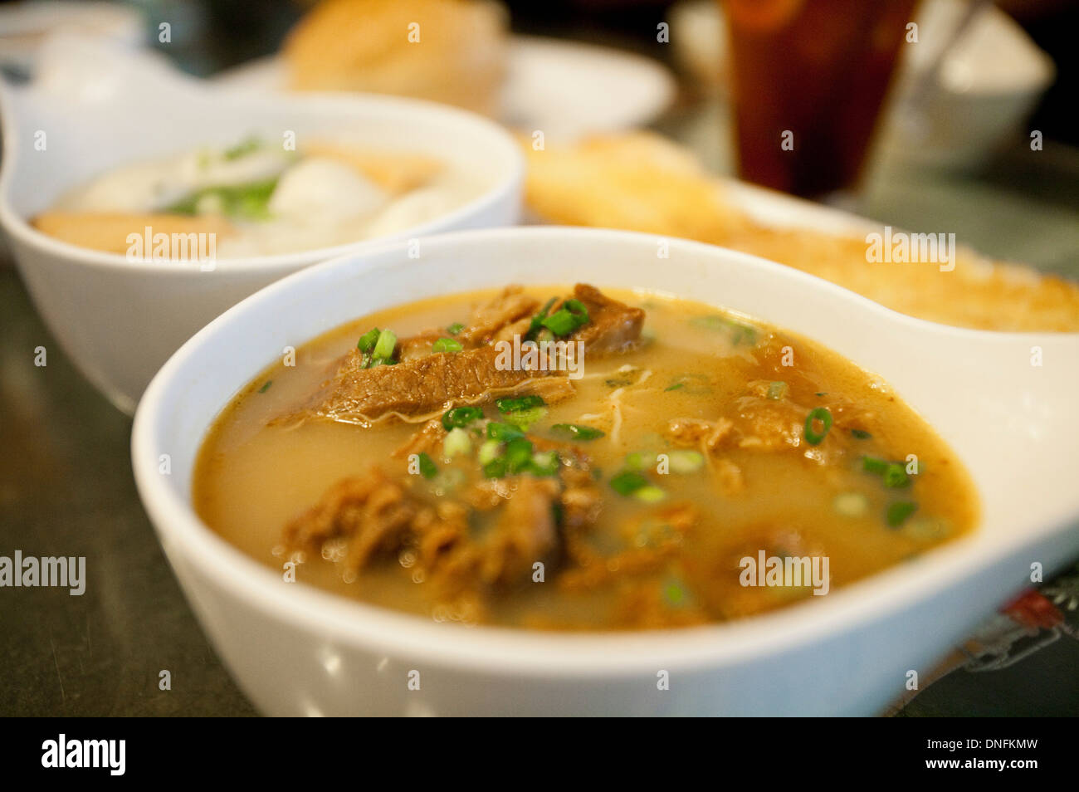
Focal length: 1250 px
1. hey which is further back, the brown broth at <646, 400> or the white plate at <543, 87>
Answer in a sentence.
The white plate is further away.
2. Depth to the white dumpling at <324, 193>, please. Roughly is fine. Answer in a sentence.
The camera is 330 mm from the white dumpling at <324, 193>.
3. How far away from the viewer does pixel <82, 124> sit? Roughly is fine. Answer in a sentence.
Its depth is about 366 mm.
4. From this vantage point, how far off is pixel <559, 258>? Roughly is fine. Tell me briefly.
Around 275 mm.
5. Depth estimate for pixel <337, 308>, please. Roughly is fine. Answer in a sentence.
I'd say 264 mm.
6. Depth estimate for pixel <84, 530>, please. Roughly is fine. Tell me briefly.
Approximately 280 mm.
